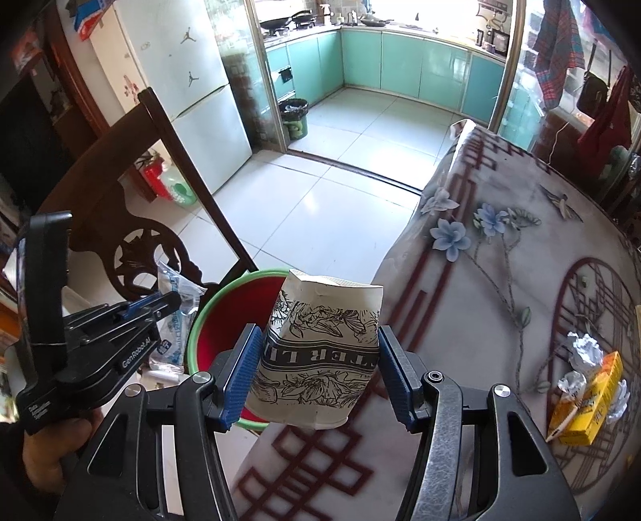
<question>Depth reading at the desk located at column 500, row 280? Report lengths in meters.</question>
<answer>0.25 m</answer>
<question>Say the depth of the paper cup located at column 320, row 348. Report lengths in meters.</question>
<answer>0.11 m</answer>
<question>does point column 476, row 115 sit further than 0.8 m away from the lens
Answer yes or no.</question>
<answer>yes</answer>
<question>What depth would a depth sensor at the camera report for point column 348, row 219? Report lengths in meters.</question>
<answer>1.27 m</answer>
<question>How far from the desk located at column 500, row 280 is the paper cup located at column 320, row 348? Report lengths in meters.</question>
<answer>0.27 m</answer>
